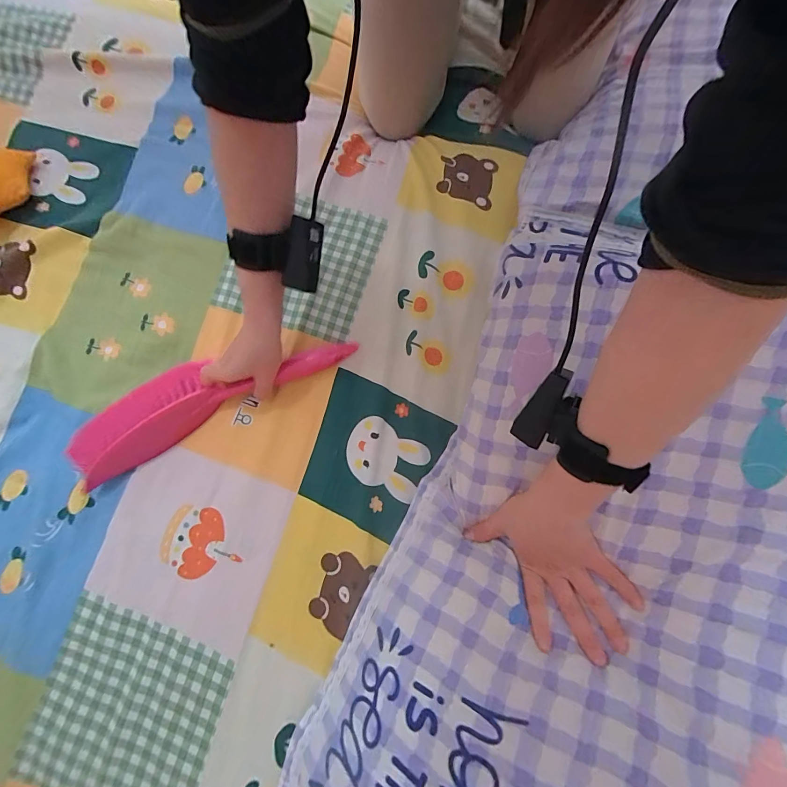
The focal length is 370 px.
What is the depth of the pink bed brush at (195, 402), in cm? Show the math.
Edge pixels: (83, 485), (357, 343)
Real size parallel to the image plane ~ 40.3 cm
Size in pixels = sqrt((357 - 83)**2 + (485 - 343)**2) = 309 px
Distance from the camera = focal length * real size / size in pixels = 370 * 40.3 / 309 = 48.3 cm
